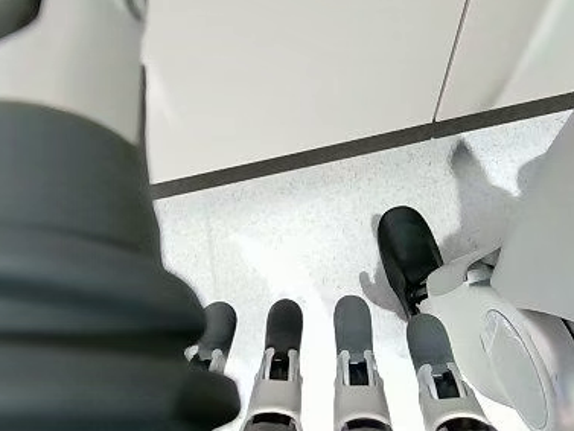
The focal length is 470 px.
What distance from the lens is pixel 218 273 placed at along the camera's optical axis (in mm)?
512

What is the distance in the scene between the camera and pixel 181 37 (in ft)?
1.09

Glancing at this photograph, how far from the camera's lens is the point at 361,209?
1.702 ft

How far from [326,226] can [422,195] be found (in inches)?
4.37

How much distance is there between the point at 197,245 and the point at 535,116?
1.316 feet

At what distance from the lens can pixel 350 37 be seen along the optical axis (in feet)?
1.18

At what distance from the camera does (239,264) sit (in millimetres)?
512

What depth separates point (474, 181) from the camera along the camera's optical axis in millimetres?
517

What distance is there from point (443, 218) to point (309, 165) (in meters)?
0.16

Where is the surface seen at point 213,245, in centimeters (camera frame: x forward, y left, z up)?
(52.0, 8.0, -3.3)

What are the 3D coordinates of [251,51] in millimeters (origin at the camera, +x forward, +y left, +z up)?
(355, 26, 122)

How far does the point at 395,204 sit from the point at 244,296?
0.19m

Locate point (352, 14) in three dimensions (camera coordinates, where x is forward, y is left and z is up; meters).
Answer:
(0.337, -0.046, 0.141)

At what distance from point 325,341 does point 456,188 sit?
21.9 centimetres

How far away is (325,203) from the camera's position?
0.52m

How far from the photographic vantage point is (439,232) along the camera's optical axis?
50.7 cm

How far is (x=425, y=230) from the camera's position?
496 mm
